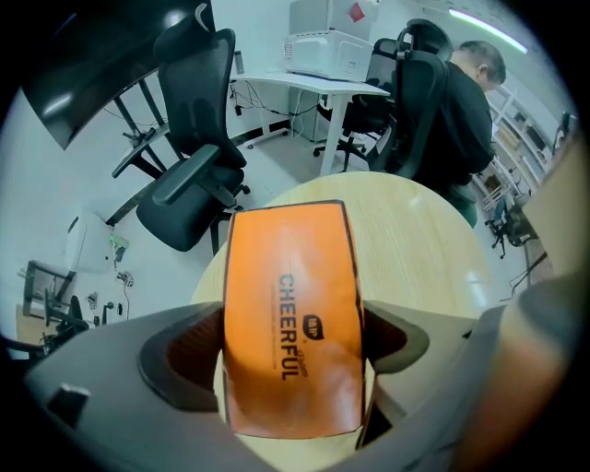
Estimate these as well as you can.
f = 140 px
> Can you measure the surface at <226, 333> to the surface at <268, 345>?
~37 millimetres
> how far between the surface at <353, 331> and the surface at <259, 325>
Roughly 72 millimetres.
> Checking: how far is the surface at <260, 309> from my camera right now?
I'd say 98 millimetres.
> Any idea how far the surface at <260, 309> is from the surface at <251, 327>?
Around 17 millimetres.
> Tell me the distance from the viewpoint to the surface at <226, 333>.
I'd say 90 millimetres.
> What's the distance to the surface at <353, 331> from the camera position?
The depth is 87 millimetres.
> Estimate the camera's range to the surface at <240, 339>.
The camera is 88 millimetres from the surface at <240, 339>.
